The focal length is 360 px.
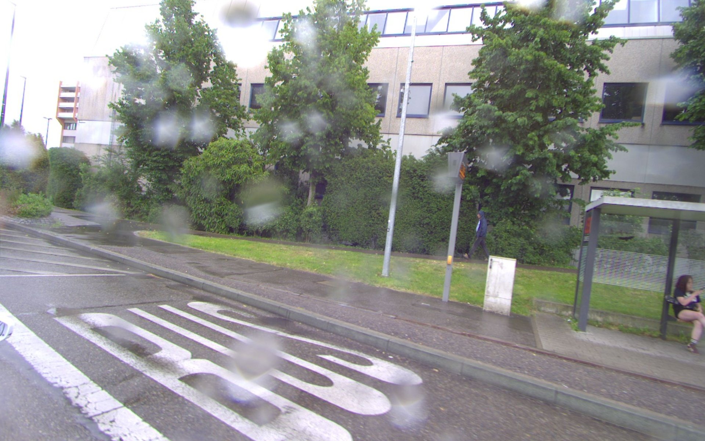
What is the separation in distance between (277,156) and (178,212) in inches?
243

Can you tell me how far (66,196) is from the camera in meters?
24.5

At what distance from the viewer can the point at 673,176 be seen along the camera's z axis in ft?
51.9

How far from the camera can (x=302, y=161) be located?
16.6 meters

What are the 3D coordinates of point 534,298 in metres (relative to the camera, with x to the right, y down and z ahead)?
(4.35, 1.58, 8.77)

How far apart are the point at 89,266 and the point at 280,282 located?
13.5 feet

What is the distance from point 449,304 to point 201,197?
14050 millimetres

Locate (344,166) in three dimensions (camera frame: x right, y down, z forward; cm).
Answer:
(-43, -273, 1602)

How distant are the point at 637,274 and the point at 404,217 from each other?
844 cm

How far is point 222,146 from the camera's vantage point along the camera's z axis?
16.4 m

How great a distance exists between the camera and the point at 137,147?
20064mm

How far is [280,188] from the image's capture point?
17.3 m

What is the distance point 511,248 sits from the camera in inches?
533

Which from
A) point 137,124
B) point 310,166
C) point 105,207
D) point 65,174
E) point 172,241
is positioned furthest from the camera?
point 65,174

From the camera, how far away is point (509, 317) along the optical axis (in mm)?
7582

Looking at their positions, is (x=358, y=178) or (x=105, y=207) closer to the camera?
(x=358, y=178)

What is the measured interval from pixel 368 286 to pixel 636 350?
5.41 metres

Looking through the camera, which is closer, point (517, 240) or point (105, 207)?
point (517, 240)

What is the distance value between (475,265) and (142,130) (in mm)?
18349

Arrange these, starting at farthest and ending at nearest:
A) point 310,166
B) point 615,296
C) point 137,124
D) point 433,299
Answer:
point 137,124, point 310,166, point 615,296, point 433,299

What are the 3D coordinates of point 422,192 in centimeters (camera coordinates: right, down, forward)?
(278, -148, 1480)

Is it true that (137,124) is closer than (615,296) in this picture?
No

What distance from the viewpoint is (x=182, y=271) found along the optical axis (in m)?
8.22
